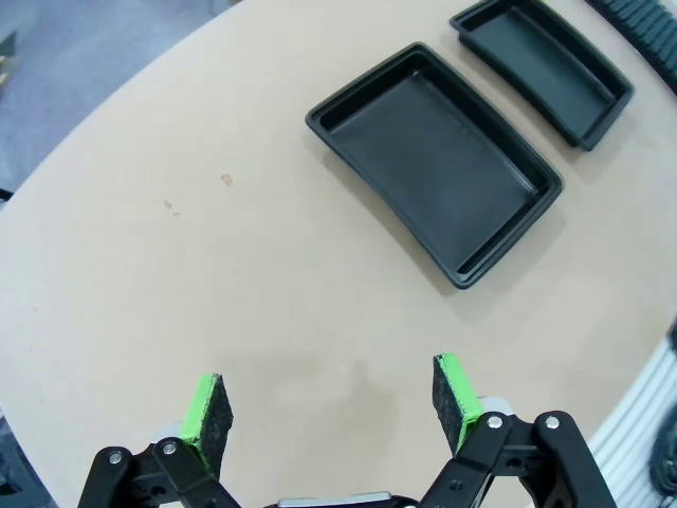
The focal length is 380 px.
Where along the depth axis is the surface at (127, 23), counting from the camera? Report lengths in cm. Roughly 144.6 cm.
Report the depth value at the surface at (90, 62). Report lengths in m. Roughly 1.403 m.
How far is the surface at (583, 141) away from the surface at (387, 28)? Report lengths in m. Roughly 0.231 m.
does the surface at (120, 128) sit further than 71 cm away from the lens No.
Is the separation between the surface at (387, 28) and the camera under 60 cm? Yes.
